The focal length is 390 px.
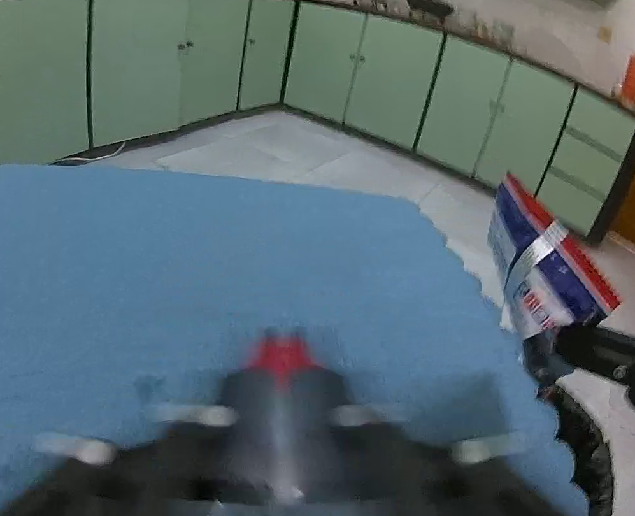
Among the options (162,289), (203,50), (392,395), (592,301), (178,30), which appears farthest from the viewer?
(203,50)

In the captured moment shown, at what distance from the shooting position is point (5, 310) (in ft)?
0.700

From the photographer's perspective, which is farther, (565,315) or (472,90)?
(472,90)

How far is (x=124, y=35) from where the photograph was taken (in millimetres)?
1247

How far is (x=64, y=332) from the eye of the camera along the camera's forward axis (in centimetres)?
21.6

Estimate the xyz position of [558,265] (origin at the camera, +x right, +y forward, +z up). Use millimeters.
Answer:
(98, 137, -4)

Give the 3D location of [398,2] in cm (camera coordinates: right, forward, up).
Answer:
(58.5, 220.9, 171.1)

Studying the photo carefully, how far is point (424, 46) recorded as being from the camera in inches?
71.02

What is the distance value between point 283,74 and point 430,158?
1056mm

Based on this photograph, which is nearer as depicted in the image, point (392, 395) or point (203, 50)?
point (392, 395)

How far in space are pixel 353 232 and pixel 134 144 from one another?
164.8cm

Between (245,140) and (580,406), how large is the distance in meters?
1.842

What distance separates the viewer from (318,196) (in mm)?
428

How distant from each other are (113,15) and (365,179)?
132.5 cm

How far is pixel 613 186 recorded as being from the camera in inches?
61.56

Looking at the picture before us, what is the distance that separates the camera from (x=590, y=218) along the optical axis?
1.703 meters

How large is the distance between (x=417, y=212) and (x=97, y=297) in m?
0.344

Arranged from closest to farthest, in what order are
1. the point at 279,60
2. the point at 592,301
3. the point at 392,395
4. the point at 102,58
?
the point at 592,301, the point at 392,395, the point at 102,58, the point at 279,60

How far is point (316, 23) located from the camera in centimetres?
203.5

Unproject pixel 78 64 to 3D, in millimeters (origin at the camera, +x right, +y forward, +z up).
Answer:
(-896, 1148, 738)

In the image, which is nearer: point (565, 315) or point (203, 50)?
point (565, 315)

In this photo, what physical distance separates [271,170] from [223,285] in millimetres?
1464

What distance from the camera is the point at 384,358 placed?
0.851 feet
